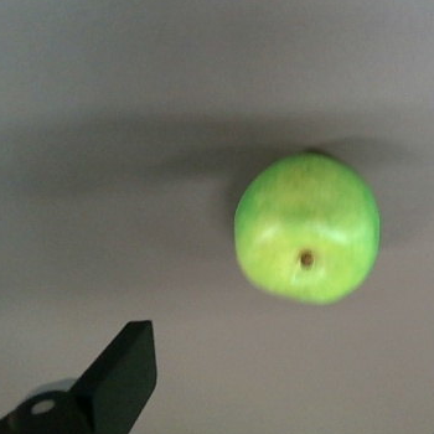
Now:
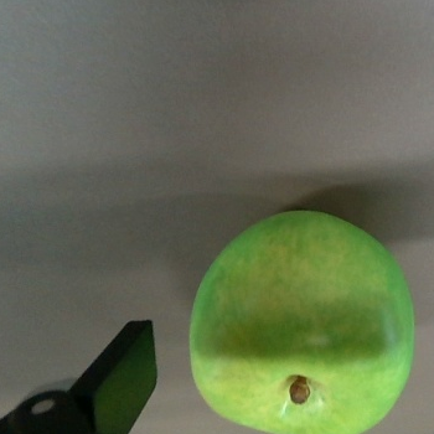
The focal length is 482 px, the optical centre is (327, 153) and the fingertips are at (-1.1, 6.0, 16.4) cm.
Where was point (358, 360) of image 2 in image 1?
[345, 234]
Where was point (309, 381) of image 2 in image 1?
[313, 253]
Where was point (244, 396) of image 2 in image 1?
[273, 259]
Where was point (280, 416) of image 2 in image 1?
[293, 280]
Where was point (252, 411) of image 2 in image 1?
[276, 273]
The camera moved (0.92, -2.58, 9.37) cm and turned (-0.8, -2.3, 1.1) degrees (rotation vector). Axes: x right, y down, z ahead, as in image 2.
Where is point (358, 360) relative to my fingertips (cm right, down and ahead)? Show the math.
In image 1: (345, 234)
Lens distortion: small
Without the rotation = (345, 234) rotated by (0.8, 2.3, -1.1) degrees = (366, 227)
Parallax in y = 227 - 360 = -133 px
Pixels from centre = 227 - 153 = 74 px
Depth = (focal length * move down - pixels from centre * move ahead) / parallax = (482 * (-2.58) - 74 * 9.37) / (-133) = (-1243.56 - 693.38) / (-133) = -1936.94 / (-133) = 14.6 cm
Right of the camera = (x - centre x) * depth / focal length = (358 - 327) * 14.6 / 482 = 0.9 cm
Down from the camera = (y - centre y) * depth / focal length = (360 - 153) * 14.6 / 482 = 6.3 cm
Offset = (right, down, depth) - fingertips = (0.9, 6.3, 14.6) - (-1.1, 6.0, 16.4) = (2.0, 0.3, -1.8) cm
Is that point where the fingertips would close? maybe
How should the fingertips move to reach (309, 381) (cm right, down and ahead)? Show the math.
In image 1: (313, 253)
Lens distortion: small
Without the rotation = (313, 253) rotated by (0.8, 2.3, -1.1) degrees = (334, 246)
Parallax in y = 246 - 381 = -135 px
Pixels from centre = 246 - 153 = 93 px
Depth = (focal length * move down - pixels from centre * move ahead) / parallax = (482 * (-2.58) - 93 * 9.37) / (-135) = (-1243.56 - 871.41) / (-135) = -2114.97 / (-135) = 15.7 cm
Right of the camera = (x - centre x) * depth / focal length = (309 - 327) * 15.7 / 482 = -0.6 cm
Down from the camera = (y - centre y) * depth / focal length = (381 - 153) * 15.7 / 482 = 7.4 cm
Offset = (right, down, depth) - fingertips = (-0.6, 7.4, 15.7) - (-1.1, 6.0, 16.4) = (0.5, 1.4, -0.7) cm
Is that point where the fingertips would close? maybe
